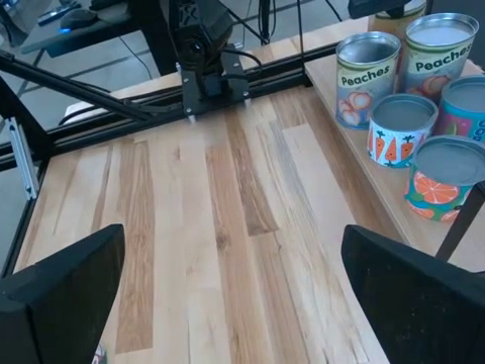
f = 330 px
### Is the can at 455,162 within a radius of 8.1 inches around the gripper fingertips?
A: Yes
B: No
B

